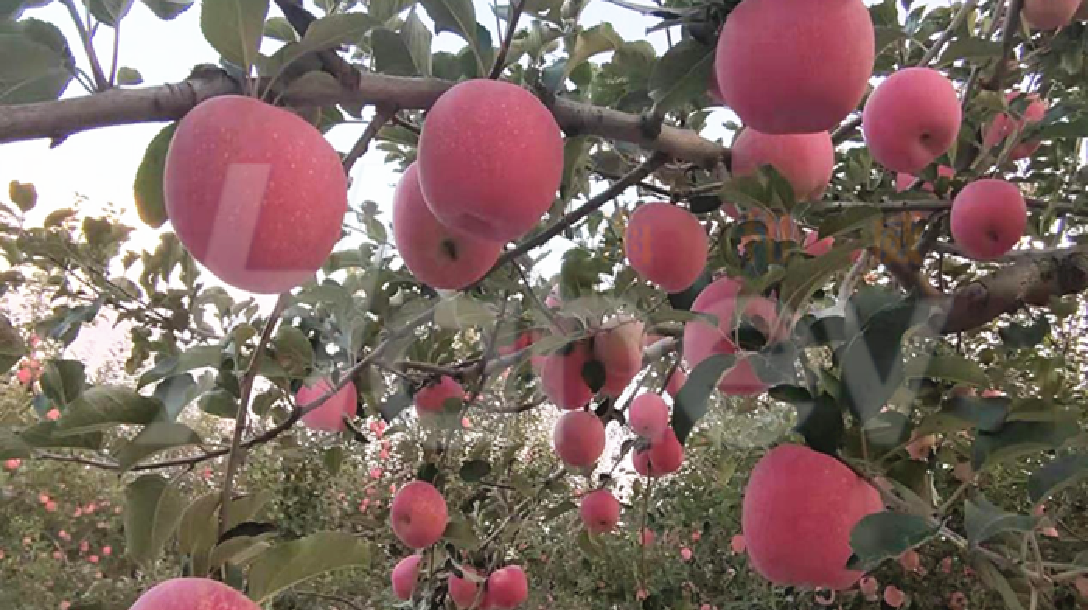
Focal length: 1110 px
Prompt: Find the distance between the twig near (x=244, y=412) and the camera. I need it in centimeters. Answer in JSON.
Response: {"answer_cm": 65.5}

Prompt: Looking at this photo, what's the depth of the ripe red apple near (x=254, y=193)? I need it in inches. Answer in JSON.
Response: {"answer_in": 21.6}

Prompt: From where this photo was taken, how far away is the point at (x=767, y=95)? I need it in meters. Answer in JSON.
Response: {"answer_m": 0.634}

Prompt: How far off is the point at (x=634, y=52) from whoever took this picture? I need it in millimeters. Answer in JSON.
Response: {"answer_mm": 819}

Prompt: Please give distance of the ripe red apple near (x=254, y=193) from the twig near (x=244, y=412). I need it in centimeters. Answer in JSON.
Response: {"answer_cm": 16.3}

